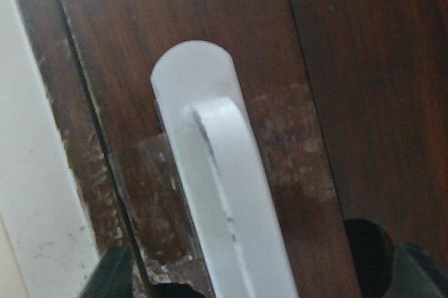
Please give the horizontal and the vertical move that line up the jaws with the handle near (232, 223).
left 1.0 centimetres and up 2.0 centimetres
